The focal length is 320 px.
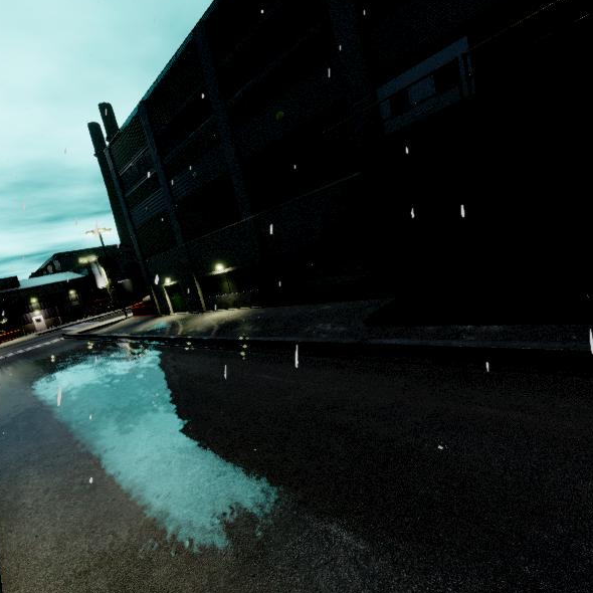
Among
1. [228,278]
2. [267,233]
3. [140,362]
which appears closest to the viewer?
[140,362]

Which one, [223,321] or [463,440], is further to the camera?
[223,321]

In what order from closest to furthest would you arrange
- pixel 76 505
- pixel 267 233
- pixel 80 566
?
1. pixel 80 566
2. pixel 76 505
3. pixel 267 233

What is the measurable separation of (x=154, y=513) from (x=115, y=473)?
1691 millimetres

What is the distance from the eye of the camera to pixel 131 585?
3.38 m

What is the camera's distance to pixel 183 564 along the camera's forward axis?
136 inches

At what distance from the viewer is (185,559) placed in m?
3.52

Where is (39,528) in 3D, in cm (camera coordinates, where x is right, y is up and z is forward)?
(-365, -329, 464)

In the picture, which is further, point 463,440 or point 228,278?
point 228,278

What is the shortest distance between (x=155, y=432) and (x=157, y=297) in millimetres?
24618

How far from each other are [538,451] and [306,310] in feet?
38.0

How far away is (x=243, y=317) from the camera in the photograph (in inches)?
694

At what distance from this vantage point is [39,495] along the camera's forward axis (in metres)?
5.48

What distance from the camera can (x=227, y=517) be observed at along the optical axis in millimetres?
3955

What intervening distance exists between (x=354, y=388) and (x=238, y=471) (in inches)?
106

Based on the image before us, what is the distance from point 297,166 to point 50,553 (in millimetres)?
14448

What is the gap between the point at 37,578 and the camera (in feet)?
12.4

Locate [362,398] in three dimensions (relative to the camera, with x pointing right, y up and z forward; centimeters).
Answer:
(121, -188, 594)

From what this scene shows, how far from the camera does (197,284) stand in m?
23.5

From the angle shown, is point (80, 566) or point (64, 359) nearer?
point (80, 566)

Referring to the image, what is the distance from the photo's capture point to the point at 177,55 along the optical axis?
59.5 ft

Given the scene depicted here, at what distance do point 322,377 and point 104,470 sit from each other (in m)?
4.45

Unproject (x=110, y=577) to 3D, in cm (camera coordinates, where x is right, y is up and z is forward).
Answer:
(-202, -304, 354)
